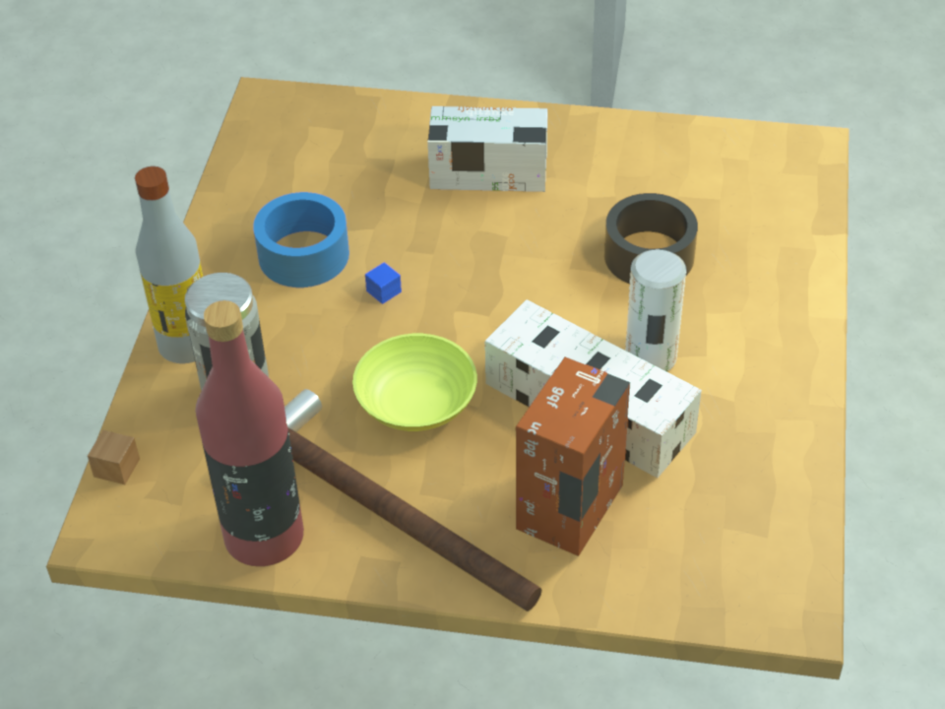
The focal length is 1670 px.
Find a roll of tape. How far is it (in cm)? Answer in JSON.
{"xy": [648, 220], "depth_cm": 182.9}
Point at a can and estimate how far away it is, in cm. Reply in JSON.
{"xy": [656, 307], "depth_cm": 162.2}
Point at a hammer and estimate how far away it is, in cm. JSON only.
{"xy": [403, 510], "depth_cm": 156.0}
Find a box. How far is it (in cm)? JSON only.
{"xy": [652, 389], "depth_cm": 160.1}
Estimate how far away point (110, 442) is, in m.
1.61
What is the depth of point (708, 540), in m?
1.56
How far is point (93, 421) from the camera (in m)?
2.88
